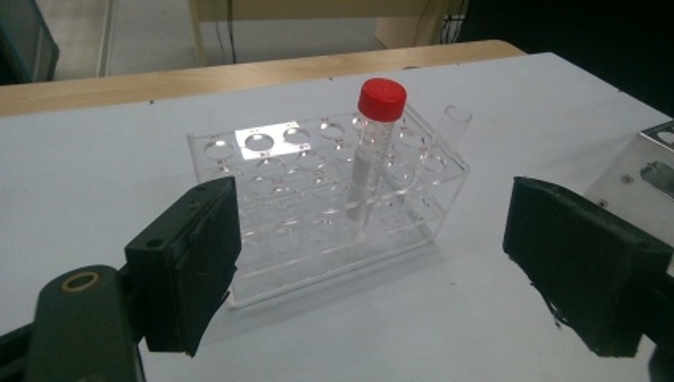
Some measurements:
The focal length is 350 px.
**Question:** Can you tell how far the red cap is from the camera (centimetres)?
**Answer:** 15.1 centimetres

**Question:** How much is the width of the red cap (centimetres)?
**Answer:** 1.9 centimetres

